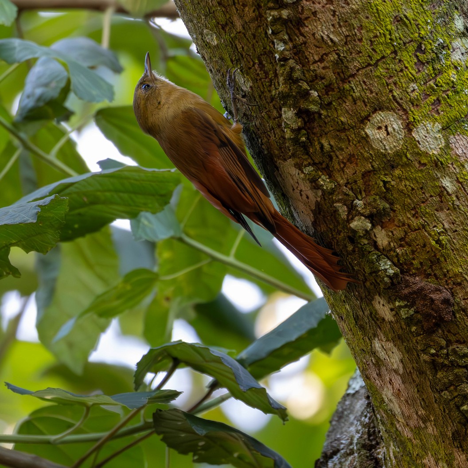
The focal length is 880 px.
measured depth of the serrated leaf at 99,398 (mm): 467
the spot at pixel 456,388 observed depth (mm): 411
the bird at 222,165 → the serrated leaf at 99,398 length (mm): 158
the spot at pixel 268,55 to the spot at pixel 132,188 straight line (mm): 154
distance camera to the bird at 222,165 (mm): 540
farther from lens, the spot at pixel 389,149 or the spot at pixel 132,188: spot at pixel 132,188
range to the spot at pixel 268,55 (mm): 411
